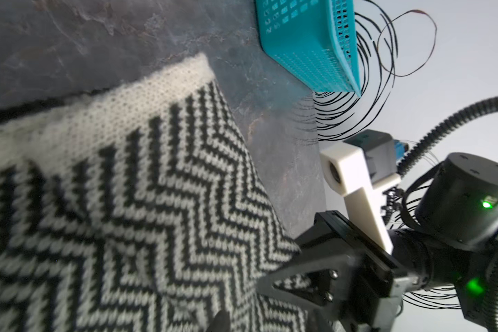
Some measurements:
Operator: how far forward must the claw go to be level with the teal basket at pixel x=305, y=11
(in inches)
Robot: ~10.3 inches
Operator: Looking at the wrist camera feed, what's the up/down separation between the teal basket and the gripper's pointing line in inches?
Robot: up by 5.5 inches
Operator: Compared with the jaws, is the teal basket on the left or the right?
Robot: right
